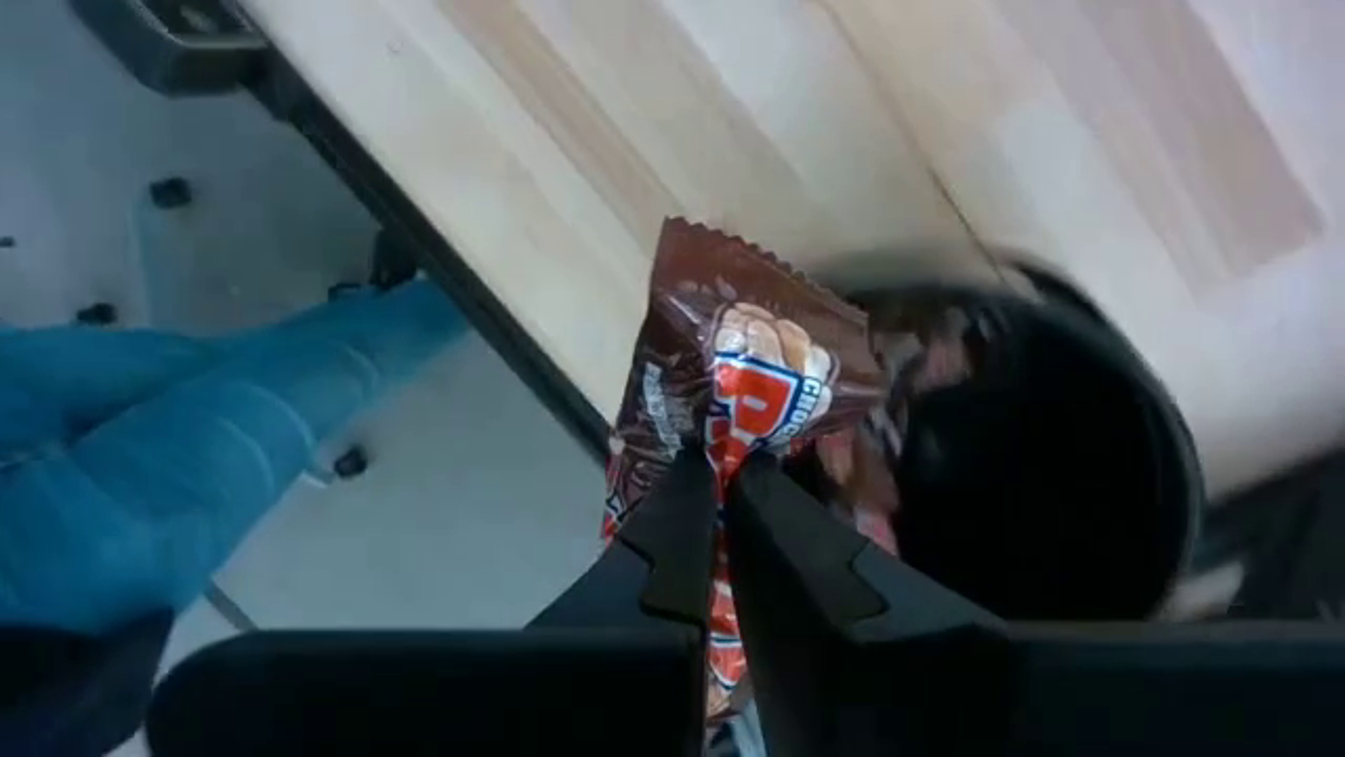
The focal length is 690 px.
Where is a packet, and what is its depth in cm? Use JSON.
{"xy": [753, 377], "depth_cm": 10.1}
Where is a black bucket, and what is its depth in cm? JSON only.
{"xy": [1047, 465], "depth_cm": 23.0}
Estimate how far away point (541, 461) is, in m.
1.359
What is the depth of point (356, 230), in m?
1.241
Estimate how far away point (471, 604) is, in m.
1.571
